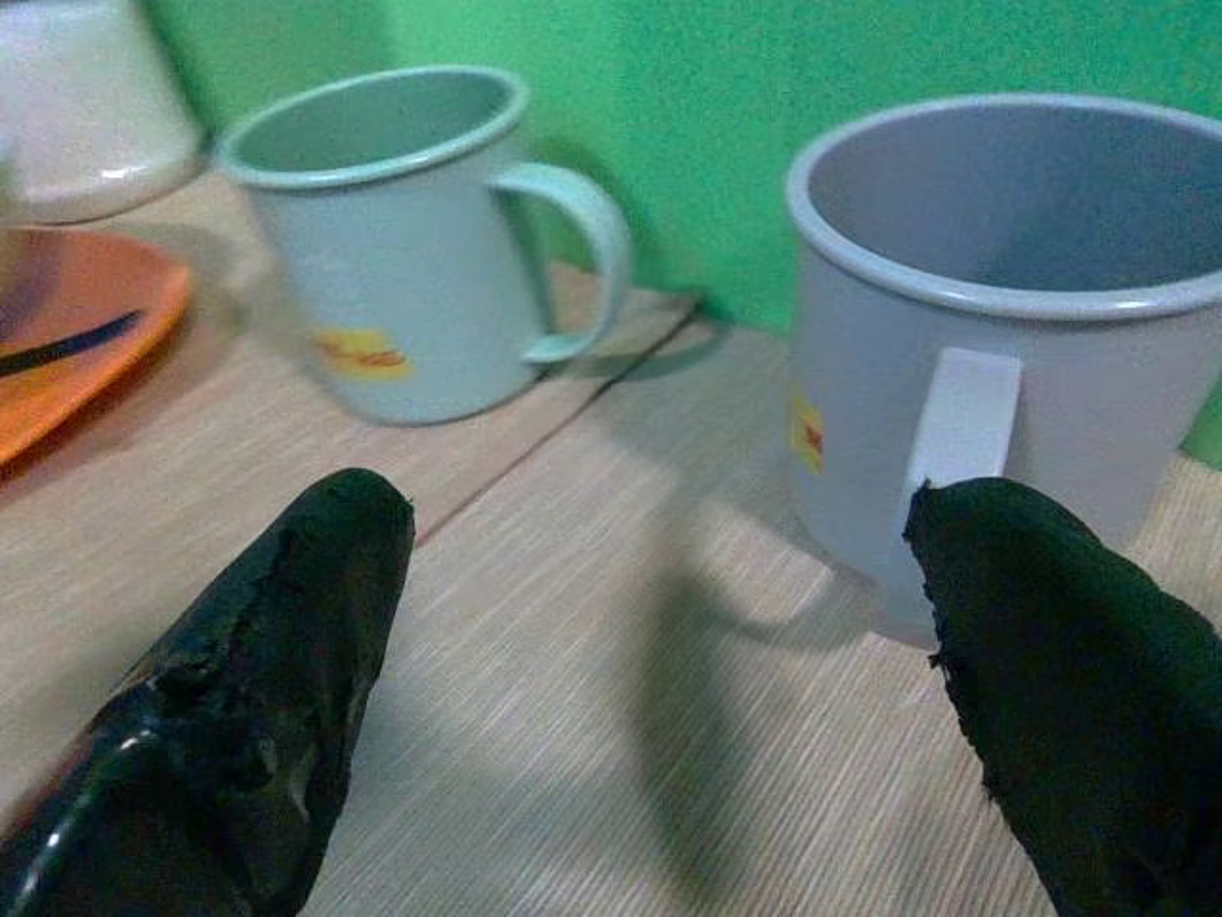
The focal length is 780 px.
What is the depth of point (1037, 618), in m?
0.076
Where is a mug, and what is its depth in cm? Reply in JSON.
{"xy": [384, 180], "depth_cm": 19.6}
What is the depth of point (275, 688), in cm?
6.5
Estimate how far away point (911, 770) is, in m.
0.148
